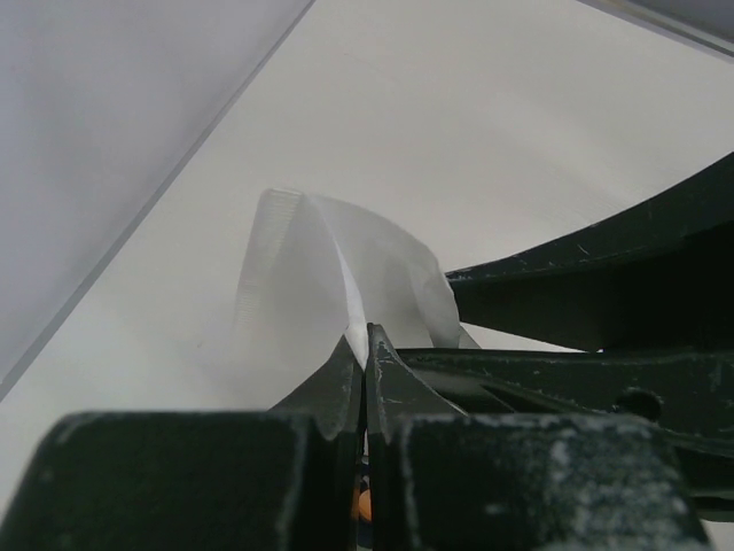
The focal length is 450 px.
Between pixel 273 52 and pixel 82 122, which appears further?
pixel 273 52

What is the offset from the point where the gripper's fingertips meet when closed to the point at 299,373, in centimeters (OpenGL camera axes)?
(-8.1, -9.2, -37.2)

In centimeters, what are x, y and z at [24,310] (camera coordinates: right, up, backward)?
(-42.7, -3.9, -54.7)

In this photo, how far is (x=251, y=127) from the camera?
1.997ft

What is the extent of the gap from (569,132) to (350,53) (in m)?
0.310

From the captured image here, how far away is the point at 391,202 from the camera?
556 millimetres

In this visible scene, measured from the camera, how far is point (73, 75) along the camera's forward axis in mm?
442

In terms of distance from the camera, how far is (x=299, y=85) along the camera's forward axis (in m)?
0.615

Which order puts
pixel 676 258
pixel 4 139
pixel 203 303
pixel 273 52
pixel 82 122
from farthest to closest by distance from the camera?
pixel 273 52 > pixel 203 303 > pixel 82 122 > pixel 4 139 > pixel 676 258

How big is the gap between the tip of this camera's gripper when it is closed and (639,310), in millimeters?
84

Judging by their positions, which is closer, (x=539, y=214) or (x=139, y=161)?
(x=539, y=214)

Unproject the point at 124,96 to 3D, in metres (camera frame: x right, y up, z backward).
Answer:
(-0.277, 0.204, -0.499)

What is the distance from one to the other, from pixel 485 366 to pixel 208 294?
0.498 meters

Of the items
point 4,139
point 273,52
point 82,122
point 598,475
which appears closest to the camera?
point 598,475

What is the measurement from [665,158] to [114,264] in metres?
0.701

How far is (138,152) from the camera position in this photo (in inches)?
21.94

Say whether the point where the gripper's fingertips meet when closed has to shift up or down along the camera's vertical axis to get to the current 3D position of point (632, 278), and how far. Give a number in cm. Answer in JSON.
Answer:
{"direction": "up", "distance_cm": 1.8}

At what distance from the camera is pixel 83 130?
48.1 cm

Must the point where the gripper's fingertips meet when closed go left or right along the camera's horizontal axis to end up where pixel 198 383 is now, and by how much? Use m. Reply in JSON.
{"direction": "left", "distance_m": 0.204}

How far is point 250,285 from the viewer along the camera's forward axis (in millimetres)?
553

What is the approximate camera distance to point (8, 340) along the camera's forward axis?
55.3cm

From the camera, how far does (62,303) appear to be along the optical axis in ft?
1.926

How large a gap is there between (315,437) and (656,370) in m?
0.086

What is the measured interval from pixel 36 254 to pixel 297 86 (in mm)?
386

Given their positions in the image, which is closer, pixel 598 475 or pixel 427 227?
pixel 598 475

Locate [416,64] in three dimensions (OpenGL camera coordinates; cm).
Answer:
(6.1, 28.7, -59.8)

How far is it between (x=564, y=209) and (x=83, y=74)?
1.772 feet
